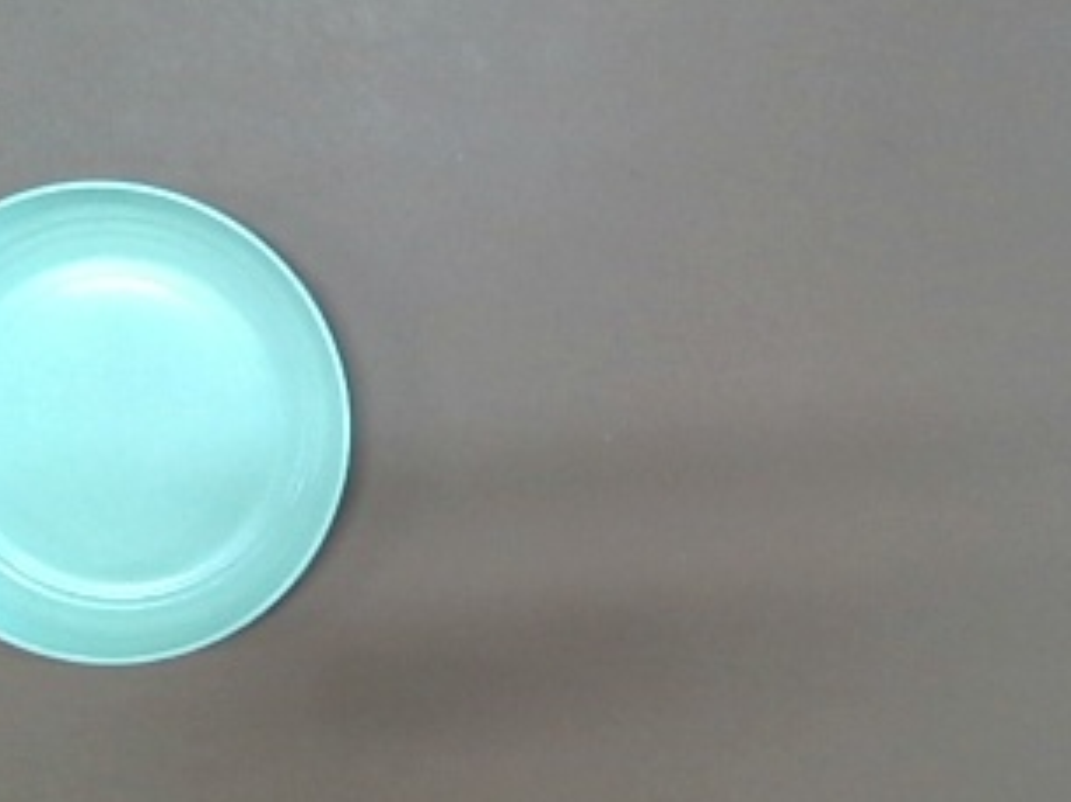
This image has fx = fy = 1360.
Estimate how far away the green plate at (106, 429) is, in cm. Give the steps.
Physical size ~ 19.7 cm
Edges: (105, 183), (105, 663)
Size in the image = 663 - 183 = 480 px
Distance from the camera = focal length * physical size / size in the image = 1360 * 19.7 / 480 = 55.8 cm
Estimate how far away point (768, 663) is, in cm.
59.1
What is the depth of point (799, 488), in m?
0.58
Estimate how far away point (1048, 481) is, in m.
0.58
